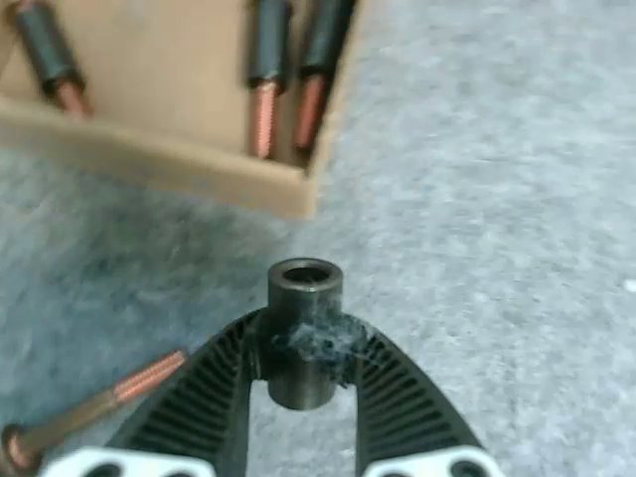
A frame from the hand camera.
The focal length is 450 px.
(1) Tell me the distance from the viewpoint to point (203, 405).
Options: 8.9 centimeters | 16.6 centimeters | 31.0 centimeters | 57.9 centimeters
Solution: 8.9 centimeters
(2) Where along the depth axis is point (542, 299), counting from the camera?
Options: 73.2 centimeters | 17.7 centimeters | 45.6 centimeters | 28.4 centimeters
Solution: 17.7 centimeters
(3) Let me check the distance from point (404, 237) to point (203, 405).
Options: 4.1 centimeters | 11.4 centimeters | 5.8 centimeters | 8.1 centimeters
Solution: 11.4 centimeters
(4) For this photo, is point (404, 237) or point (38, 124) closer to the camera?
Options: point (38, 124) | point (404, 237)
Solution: point (38, 124)
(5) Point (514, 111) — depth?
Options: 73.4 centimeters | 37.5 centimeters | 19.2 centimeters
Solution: 19.2 centimeters
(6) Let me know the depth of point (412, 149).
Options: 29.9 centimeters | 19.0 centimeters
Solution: 19.0 centimeters
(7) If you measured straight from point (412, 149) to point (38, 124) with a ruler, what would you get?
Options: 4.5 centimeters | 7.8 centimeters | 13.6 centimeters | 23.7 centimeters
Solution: 13.6 centimeters
